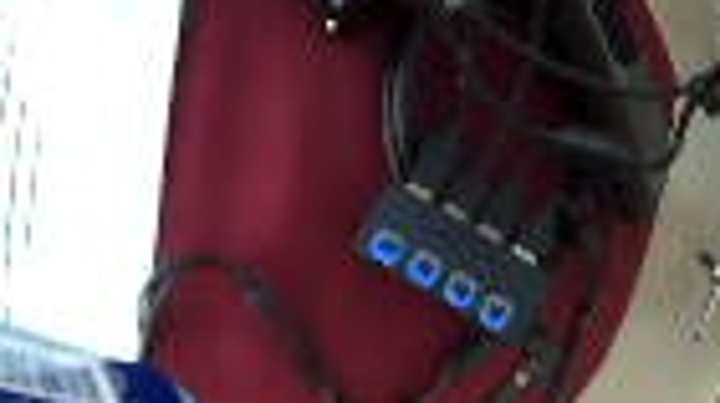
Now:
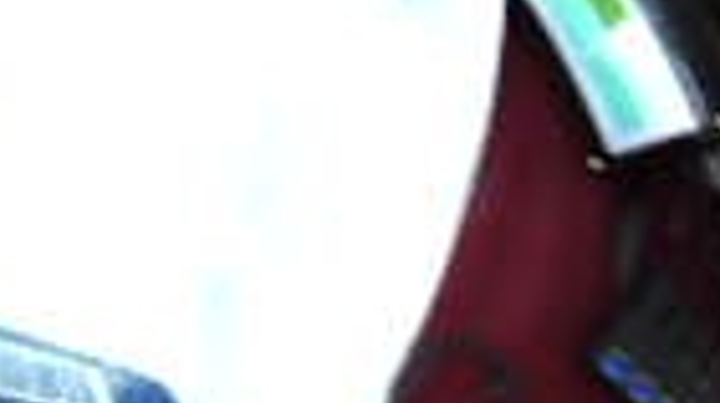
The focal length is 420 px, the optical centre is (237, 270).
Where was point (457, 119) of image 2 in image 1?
[143, 24]
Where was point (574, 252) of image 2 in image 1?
[324, 127]
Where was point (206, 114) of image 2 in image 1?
out of view
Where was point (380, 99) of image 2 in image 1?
[62, 31]
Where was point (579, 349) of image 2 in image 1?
[358, 233]
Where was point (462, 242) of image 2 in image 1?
[174, 150]
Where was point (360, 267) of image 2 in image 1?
[74, 205]
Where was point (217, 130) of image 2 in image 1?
out of view
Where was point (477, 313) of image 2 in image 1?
[211, 220]
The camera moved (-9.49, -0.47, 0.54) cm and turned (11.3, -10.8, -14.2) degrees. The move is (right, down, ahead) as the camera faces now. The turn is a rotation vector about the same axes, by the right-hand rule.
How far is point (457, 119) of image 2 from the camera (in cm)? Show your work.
Match in image 1: (143, 24)
Lens distortion: too large to triangulate
Depth by eye ≈ 18.3 cm
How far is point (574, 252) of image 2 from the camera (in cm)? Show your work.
Match in image 1: (324, 127)
Lens distortion: too large to triangulate
Depth by eye ≈ 17.7 cm
